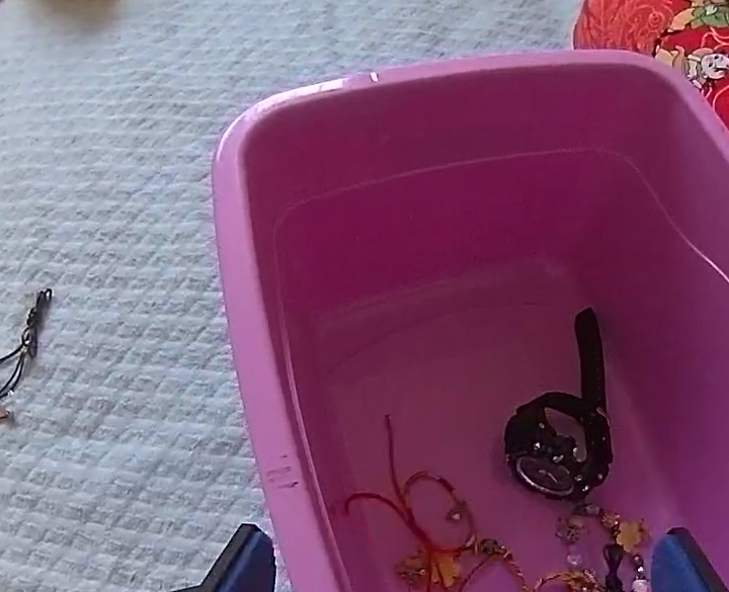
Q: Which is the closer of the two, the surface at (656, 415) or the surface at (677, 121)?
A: the surface at (677, 121)
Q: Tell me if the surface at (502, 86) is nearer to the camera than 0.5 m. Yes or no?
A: yes
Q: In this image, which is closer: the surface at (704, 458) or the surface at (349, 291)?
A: the surface at (704, 458)
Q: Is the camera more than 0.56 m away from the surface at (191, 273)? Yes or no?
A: no
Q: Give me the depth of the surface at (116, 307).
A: ~0.437 m
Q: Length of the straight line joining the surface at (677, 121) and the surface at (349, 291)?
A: ~0.232 m
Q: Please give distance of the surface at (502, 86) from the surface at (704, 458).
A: ~0.252 m
